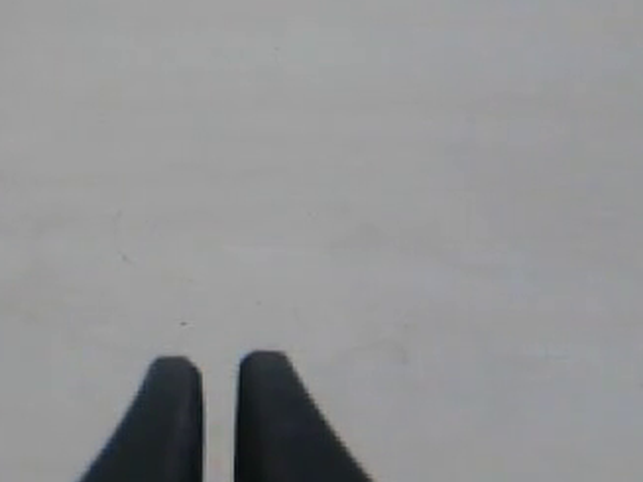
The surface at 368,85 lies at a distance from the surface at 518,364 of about 0.18 metres.
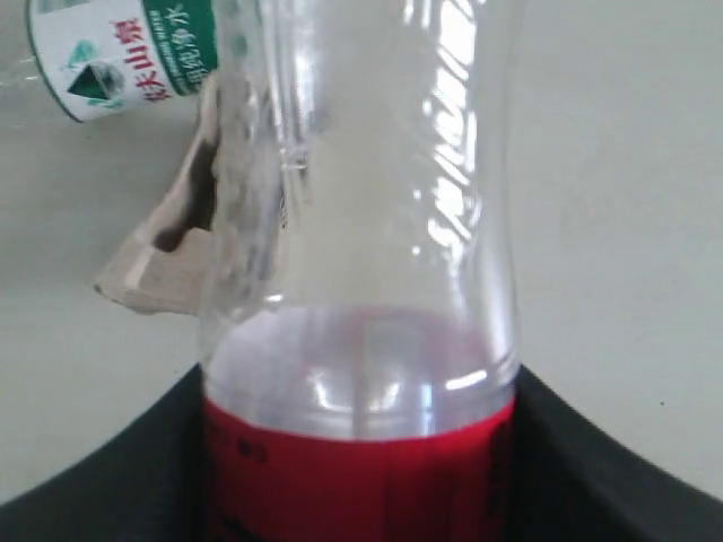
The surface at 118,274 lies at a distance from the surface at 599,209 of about 0.24 metres.
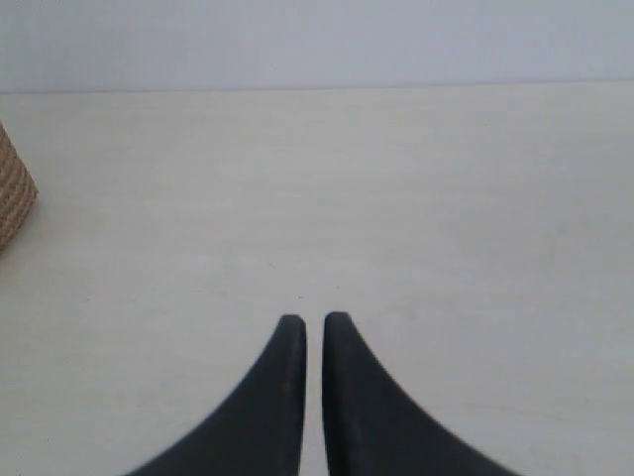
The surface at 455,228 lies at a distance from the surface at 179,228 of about 0.24 metres.
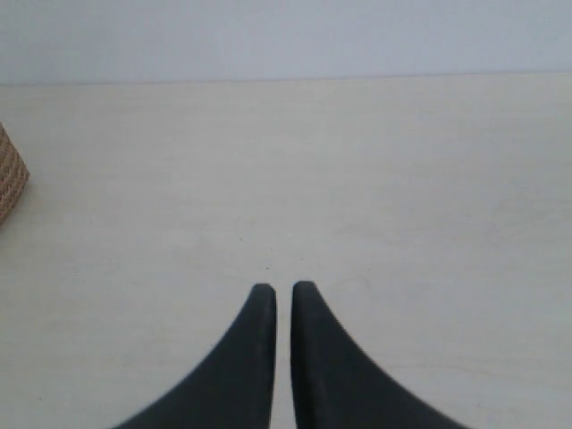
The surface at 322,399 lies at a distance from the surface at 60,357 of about 0.30 metres.
